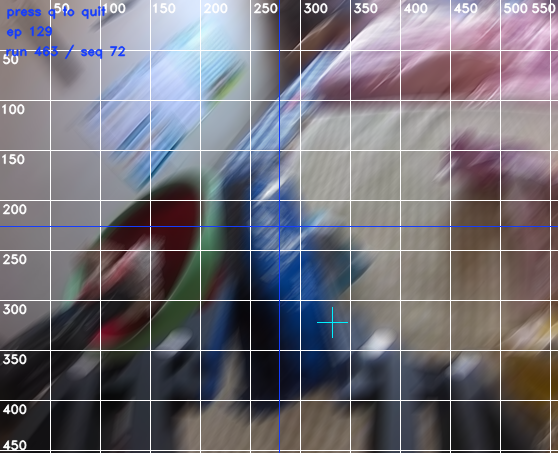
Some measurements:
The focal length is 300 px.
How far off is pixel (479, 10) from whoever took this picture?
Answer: approximately 89.9 cm
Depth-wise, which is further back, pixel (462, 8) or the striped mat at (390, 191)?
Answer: pixel (462, 8)
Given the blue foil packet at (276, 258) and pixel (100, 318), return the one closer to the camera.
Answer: the blue foil packet at (276, 258)
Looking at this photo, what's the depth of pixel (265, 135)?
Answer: approximately 109.7 cm
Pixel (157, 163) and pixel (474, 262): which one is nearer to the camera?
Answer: pixel (474, 262)
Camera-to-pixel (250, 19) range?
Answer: approximately 207.0 cm
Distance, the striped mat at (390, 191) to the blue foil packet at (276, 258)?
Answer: approximately 20.1 cm
